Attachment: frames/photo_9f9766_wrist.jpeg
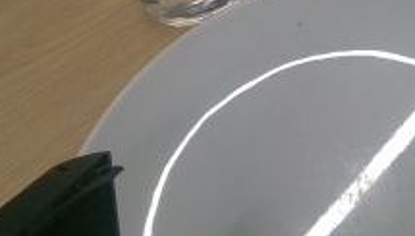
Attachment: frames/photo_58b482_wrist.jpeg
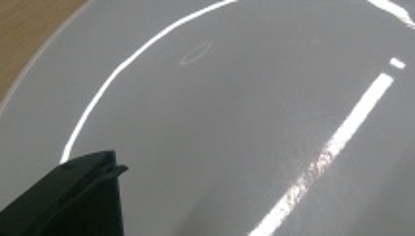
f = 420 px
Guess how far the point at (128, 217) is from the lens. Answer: 12.9cm
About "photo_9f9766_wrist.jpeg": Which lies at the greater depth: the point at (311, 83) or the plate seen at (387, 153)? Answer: the point at (311, 83)
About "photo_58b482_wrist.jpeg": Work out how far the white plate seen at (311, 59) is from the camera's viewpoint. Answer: 15.0cm
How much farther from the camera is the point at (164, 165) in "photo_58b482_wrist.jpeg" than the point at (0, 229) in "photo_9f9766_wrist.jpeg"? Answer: 7.3cm
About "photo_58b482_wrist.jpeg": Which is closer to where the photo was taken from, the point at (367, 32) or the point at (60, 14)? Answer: the point at (367, 32)
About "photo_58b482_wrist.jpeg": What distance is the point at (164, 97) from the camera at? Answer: 15.1cm
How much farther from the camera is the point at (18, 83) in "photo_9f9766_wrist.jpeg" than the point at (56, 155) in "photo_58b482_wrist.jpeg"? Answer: 7.2cm
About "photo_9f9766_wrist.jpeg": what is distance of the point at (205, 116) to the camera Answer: 15.7cm
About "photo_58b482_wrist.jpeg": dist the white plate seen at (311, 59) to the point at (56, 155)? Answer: 9.2cm
